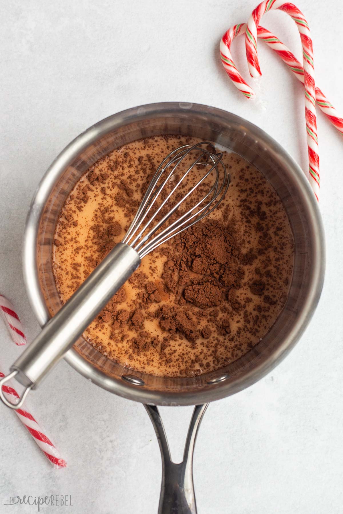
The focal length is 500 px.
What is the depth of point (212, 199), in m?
0.364
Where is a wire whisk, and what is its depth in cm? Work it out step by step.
Pixel: (160, 185)
Edges: (133, 248), (216, 153)
Size in pixels = √((216 - 133)² + (248 - 153)²) = 126 px
Actual size ≈ 9.2 cm
Distance from the camera = focal length × actual size / size in pixels = 500 × 9.2 / 126 = 36.5 cm
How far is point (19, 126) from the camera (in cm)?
40.3
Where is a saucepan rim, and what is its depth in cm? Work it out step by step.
Pixel: (127, 385)
Edges: (88, 128), (251, 383)
Size in pixels = √((251 - 88)² + (383 - 128)²) = 303 px
Actual size ≈ 19.4 cm
Distance from the camera = focal length × actual size / size in pixels = 500 × 19.4 / 303 = 32.0 cm
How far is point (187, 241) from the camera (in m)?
0.359
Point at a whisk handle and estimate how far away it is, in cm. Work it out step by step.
Pixel: (76, 315)
Edges: (19, 381), (133, 249)
Size in pixels = √((133 - 19)² + (381 - 249)²) = 174 px
Actual size ≈ 9.7 cm
Distance from the camera = focal length × actual size / size in pixels = 500 × 9.7 / 174 = 27.9 cm
